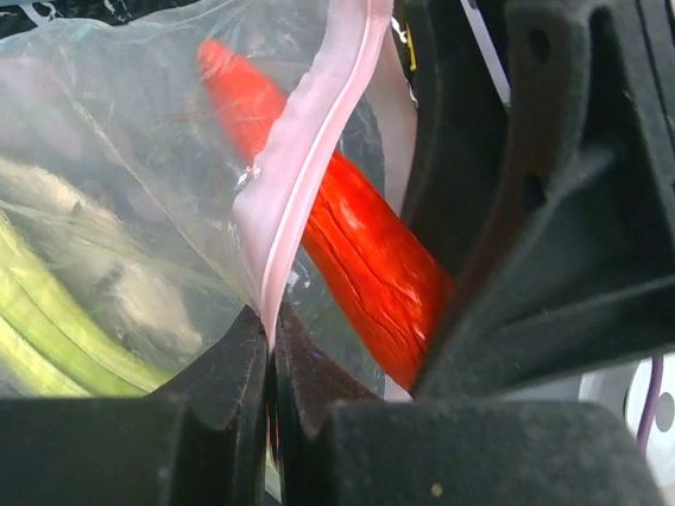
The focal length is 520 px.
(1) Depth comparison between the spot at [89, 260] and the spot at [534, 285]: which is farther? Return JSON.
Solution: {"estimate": "spot at [89, 260]"}
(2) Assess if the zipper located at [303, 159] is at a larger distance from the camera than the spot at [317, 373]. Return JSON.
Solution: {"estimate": true}
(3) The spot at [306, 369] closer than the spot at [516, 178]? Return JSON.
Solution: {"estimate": true}
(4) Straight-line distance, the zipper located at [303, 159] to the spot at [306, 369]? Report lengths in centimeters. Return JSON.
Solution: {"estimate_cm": 4.9}
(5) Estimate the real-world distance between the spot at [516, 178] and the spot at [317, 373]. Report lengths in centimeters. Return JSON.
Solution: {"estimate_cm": 7.1}
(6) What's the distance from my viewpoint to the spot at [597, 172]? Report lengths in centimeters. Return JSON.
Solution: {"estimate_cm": 12.3}
